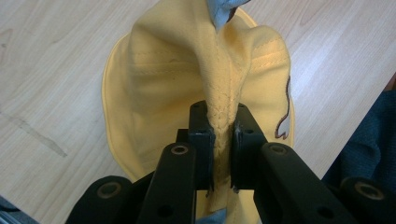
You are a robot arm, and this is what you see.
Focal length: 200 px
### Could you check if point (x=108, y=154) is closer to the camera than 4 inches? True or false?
false

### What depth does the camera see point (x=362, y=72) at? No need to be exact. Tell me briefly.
Depth: 10 inches.

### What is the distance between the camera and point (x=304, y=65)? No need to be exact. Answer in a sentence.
The depth is 10 inches.

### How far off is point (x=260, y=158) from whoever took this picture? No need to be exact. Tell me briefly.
About 3 inches.

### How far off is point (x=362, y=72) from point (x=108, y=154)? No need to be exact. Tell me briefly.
Straight line: 13 inches.

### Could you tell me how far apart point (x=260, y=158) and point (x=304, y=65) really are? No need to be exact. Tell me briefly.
Approximately 8 inches.

